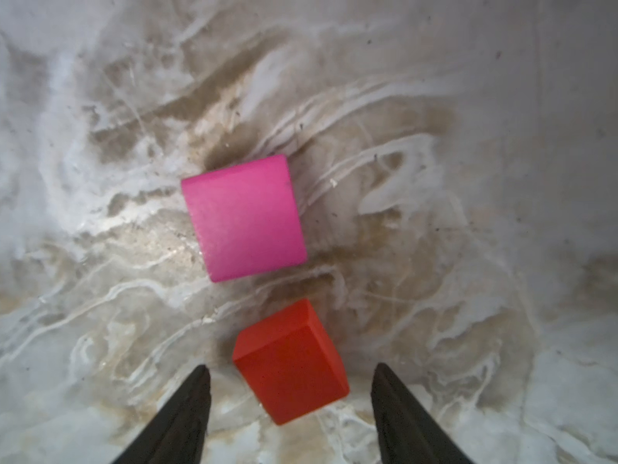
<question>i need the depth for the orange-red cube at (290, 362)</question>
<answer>8.5 centimetres</answer>
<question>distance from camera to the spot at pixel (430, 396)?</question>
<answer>11.2 centimetres</answer>
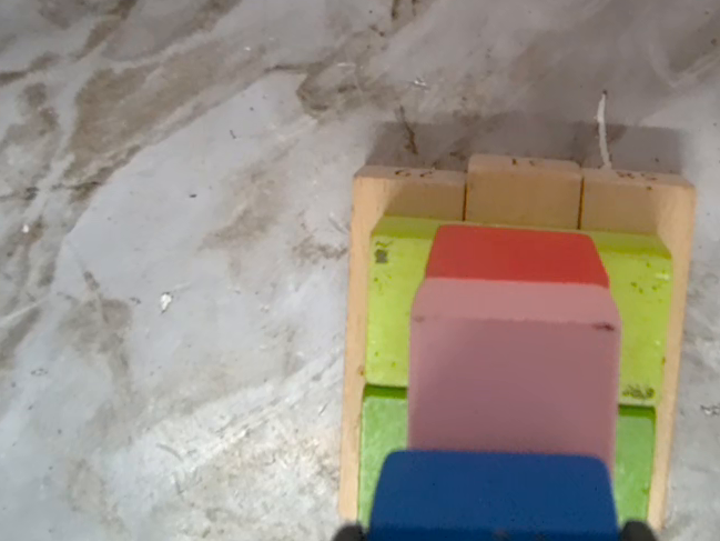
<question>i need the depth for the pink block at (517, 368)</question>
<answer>10.3 centimetres</answer>
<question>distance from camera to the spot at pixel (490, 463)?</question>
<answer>10.0 centimetres</answer>
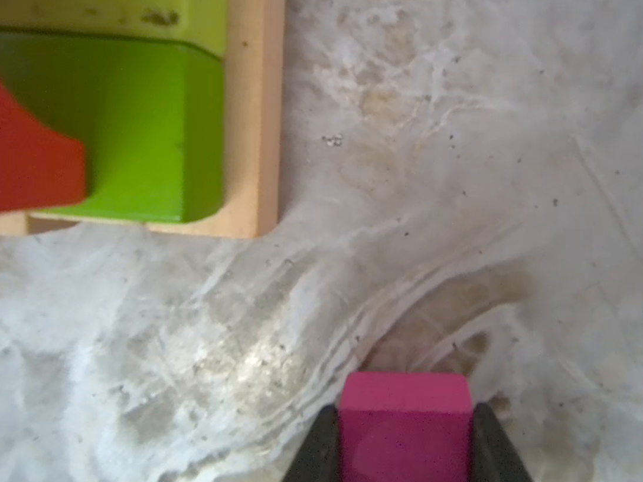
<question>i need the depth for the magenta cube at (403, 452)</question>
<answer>8.9 centimetres</answer>
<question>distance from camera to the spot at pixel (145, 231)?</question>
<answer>11.3 centimetres</answer>
